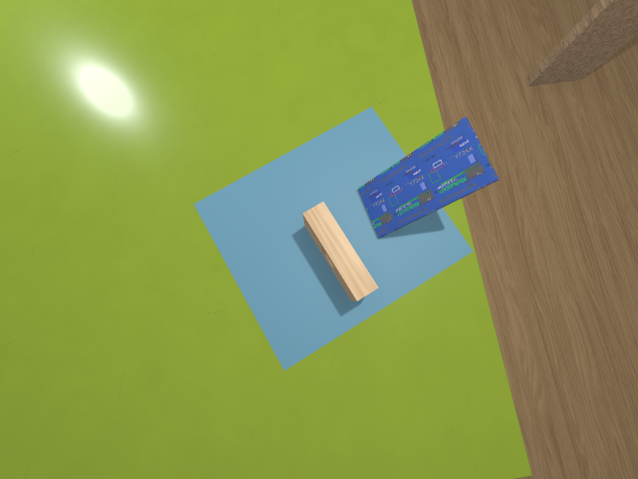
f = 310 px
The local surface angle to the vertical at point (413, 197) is 44°.
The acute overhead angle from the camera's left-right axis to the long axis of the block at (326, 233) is 59°.
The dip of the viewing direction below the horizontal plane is 79°.
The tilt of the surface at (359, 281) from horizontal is 0°.
